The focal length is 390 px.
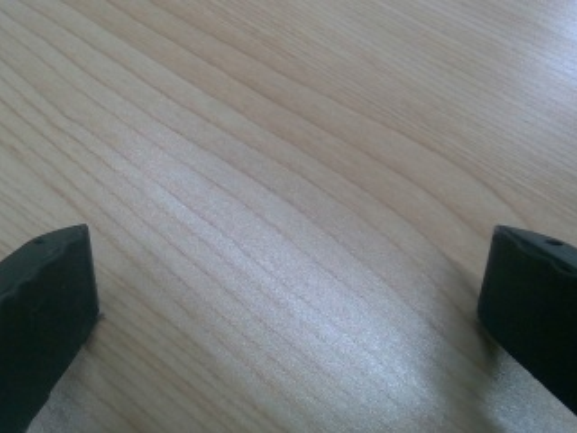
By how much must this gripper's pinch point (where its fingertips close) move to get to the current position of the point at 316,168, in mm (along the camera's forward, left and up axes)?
(4, -10, 20)

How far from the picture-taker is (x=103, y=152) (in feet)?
0.371

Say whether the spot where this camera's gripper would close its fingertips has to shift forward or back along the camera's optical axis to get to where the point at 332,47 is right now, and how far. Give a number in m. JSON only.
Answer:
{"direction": "forward", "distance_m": 0.027}

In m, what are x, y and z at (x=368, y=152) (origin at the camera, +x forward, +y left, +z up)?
(0.121, -0.024, 0.019)

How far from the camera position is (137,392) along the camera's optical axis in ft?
0.284

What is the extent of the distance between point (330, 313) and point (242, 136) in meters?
0.058

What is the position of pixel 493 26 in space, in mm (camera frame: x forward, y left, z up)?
(150, -74, 70)

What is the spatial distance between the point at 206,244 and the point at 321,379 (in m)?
0.044

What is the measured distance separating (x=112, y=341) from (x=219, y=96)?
0.080m

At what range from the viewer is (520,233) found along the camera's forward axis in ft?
0.268

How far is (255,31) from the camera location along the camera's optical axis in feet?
0.460

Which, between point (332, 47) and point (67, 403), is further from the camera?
point (332, 47)

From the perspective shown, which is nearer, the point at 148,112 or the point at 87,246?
the point at 87,246

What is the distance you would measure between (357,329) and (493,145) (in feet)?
0.237

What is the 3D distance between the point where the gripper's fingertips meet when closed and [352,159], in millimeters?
32

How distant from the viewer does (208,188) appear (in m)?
0.111

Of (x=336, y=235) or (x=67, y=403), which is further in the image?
(x=336, y=235)

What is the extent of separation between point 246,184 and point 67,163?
0.054 m

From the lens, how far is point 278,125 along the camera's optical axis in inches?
4.82

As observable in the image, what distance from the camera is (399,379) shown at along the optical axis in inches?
3.68

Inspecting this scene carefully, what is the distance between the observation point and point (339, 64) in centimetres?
13.6

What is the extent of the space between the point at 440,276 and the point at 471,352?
19 mm

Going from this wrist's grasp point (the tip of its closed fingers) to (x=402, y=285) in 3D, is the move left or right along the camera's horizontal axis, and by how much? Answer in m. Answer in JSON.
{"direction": "right", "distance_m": 0.031}

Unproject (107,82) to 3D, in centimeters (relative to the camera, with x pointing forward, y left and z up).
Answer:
(12.5, 6.0, 4.5)

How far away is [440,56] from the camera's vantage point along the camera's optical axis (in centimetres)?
14.1

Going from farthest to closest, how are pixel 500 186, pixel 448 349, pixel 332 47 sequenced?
pixel 332 47
pixel 500 186
pixel 448 349

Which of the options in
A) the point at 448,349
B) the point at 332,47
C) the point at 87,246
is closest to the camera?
the point at 87,246
